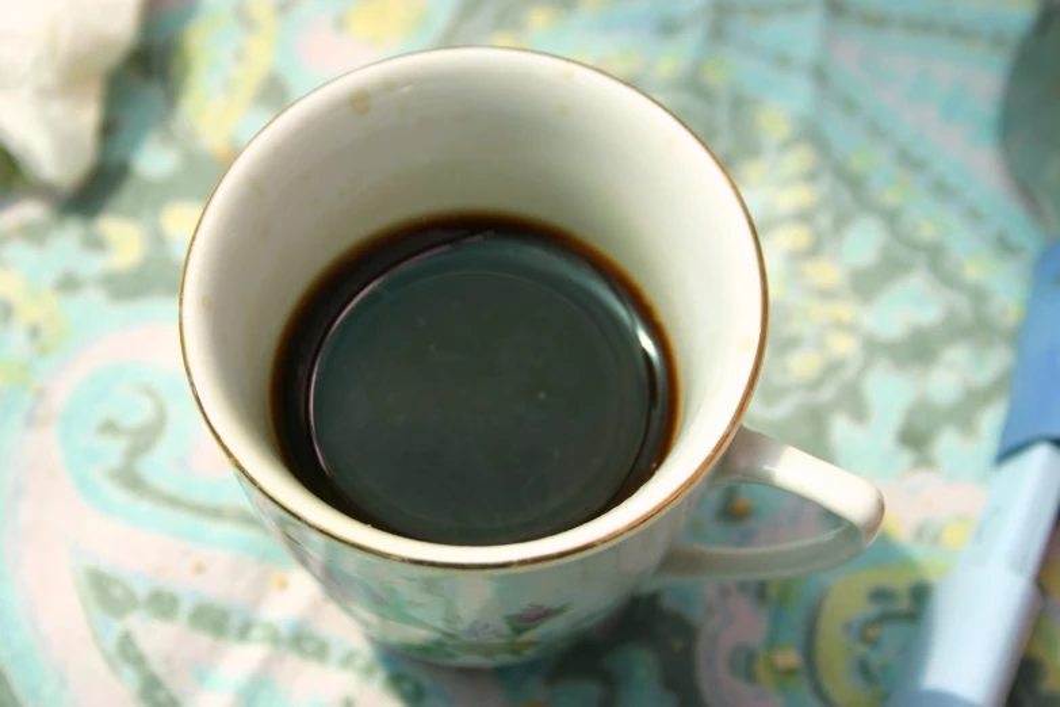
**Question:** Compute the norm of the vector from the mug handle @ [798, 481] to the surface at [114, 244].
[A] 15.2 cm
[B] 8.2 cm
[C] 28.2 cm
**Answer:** A

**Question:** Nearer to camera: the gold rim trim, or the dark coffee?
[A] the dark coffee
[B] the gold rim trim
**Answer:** B

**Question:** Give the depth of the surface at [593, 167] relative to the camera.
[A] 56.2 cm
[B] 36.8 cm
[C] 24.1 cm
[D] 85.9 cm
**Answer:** C

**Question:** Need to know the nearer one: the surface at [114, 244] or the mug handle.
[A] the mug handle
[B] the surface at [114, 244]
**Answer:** A

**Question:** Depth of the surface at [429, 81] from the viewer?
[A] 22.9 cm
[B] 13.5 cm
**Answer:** A

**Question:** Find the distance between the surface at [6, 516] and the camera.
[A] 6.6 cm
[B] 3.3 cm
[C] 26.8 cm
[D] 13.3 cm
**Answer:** C

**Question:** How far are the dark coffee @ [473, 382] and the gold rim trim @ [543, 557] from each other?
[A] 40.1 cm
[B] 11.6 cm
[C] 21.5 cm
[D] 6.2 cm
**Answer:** D

